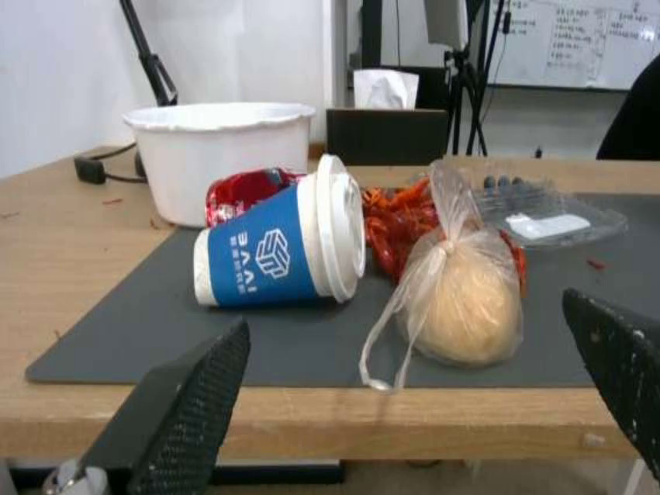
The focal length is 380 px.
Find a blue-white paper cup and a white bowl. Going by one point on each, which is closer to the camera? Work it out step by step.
Blue-white paper cup: at (295, 247), depth ≈ 27.5 cm
White bowl: at (192, 146), depth ≈ 38.8 cm
Depths: 27.5 < 38.8
Closer to the camera: blue-white paper cup
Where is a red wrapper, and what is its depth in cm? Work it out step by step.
Location: (233, 195)
Edges: (205, 208), (285, 171)
Size in pixels = sqrt((285 - 205)^2 + (208 - 171)^2) = 88 px
Actual size ≈ 7.9 cm
Distance = focal length * actual size / size in pixels = 380 * 7.9 / 88 = 34.1 cm
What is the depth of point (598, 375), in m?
0.101
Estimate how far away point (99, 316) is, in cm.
29.5
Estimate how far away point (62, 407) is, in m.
0.221
